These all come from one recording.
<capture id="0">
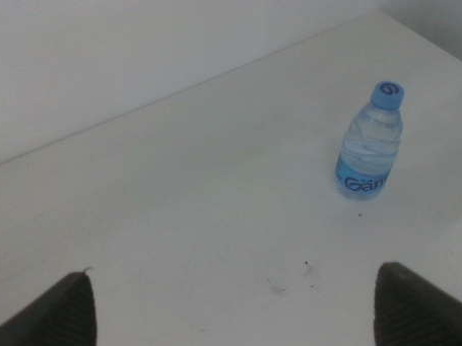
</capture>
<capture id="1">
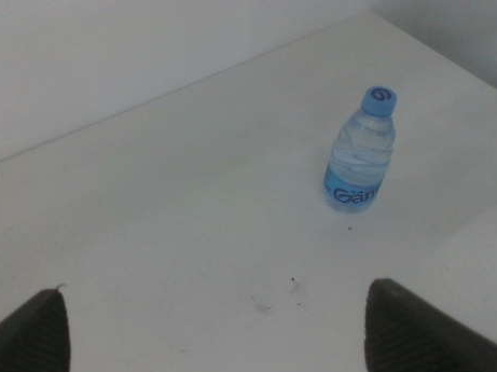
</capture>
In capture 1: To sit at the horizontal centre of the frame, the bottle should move left.
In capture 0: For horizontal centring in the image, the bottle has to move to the left.
